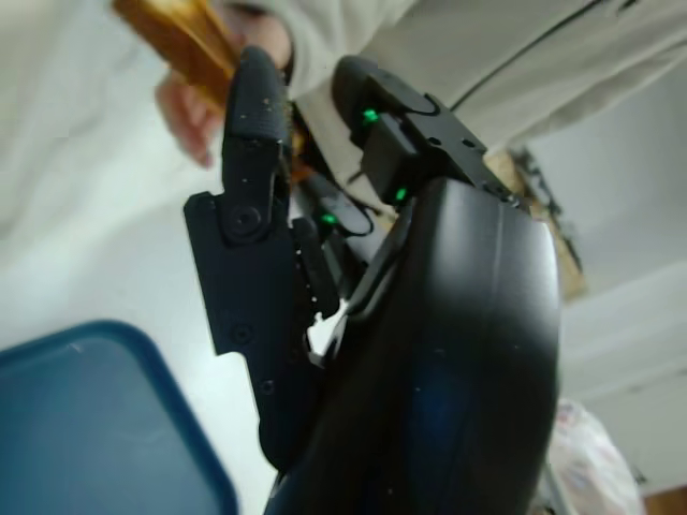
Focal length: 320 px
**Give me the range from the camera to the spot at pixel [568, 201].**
314.1 centimeters.

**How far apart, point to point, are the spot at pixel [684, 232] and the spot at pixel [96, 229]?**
451.8 centimeters.

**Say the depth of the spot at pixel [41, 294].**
19.4 centimeters.

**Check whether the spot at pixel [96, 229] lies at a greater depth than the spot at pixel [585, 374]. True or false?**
False.

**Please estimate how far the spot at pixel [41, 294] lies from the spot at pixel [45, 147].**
12.1 centimeters.

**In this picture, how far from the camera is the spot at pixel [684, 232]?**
302.3 centimeters.

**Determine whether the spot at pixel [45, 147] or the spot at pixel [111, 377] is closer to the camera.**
The spot at pixel [111, 377].

